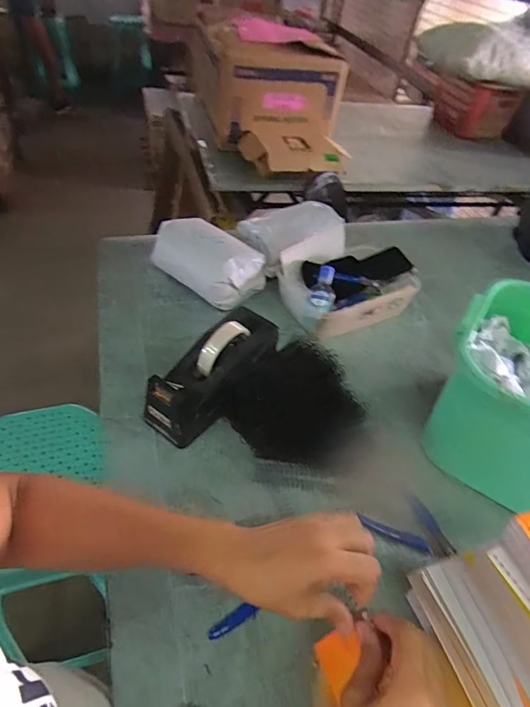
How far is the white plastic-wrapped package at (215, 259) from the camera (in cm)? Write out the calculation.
Opposite edges: (159, 226), (262, 290)
Real size ~ 22.7 cm
Apparent size = sqrt((262 - 159)**2 + (290 - 226)**2) = 121 px
Focal length ~ 430 px
Depth = focal length * real size / apparent size = 430 * 22.7 / 121 = 80.7 cm
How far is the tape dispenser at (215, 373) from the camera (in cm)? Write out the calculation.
Opposite edges: (152, 428), (263, 317)
Real size ~ 20.8 cm
Apparent size = sqrt((263 - 152)**2 + (428 - 317)**2) = 157 px
Depth = focal length * real size / apparent size = 430 * 20.8 / 157 = 57.0 cm
